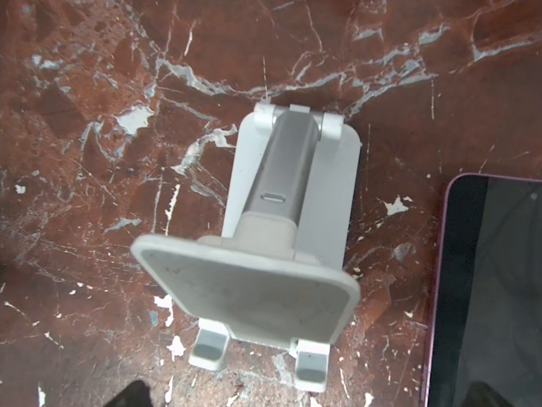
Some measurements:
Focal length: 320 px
Suppose the pink phone stays put and the gripper edges left from the camera's view. Does the gap between them shrink?
=> No
Suppose a robot must pull the pink phone, not push it, so it lines up with the image centre. Which side of the pink phone should the gripper hold, left or right?
=> Left
